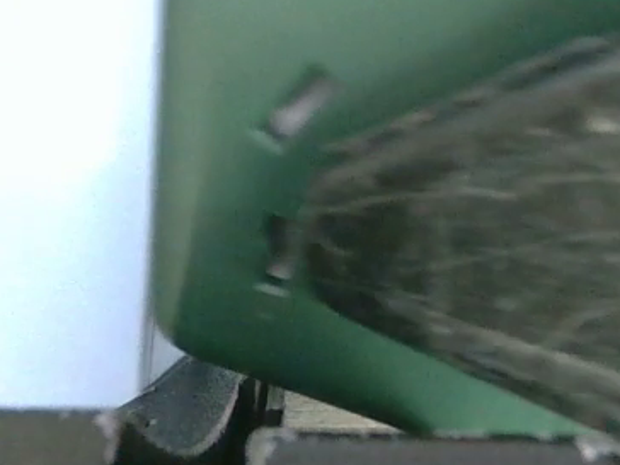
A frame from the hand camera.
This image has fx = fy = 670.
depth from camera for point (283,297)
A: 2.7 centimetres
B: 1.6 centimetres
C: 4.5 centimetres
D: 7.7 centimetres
D: 7.7 centimetres
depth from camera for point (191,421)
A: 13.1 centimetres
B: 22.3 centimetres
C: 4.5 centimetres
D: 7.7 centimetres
D: 7.7 centimetres
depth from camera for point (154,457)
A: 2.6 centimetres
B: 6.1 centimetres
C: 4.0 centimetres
C: 4.0 centimetres
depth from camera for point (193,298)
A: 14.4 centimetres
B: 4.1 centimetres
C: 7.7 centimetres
C: 7.7 centimetres
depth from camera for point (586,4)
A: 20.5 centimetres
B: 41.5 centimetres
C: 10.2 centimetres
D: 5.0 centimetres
D: 5.0 centimetres
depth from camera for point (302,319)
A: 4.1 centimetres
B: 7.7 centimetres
B: 7.7 centimetres
